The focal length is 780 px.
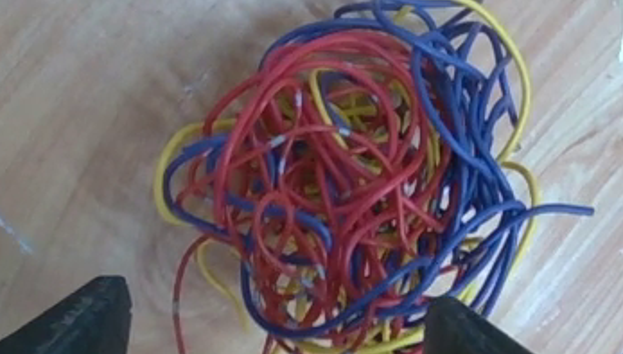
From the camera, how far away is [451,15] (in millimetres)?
211

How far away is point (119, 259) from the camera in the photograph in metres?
0.189

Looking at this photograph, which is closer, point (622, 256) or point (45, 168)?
point (45, 168)

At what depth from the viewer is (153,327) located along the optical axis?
19.9cm

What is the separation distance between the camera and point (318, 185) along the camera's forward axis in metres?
0.162

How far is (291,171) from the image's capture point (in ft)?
0.530

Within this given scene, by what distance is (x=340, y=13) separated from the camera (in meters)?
0.197

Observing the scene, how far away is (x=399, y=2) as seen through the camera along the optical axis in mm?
190

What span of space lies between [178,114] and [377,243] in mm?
61

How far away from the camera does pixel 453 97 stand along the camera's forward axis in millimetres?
169

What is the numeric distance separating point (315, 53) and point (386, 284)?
5.3cm

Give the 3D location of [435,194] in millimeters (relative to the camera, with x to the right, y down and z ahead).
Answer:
(26, 4, 165)

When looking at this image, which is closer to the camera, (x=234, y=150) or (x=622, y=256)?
(x=234, y=150)

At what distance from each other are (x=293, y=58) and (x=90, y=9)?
4.9 cm

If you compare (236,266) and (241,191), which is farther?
(236,266)

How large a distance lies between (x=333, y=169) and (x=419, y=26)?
0.068m

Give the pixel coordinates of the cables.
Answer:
(347,187)

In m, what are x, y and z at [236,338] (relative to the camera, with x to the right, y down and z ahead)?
(-0.021, 0.045, 0.212)
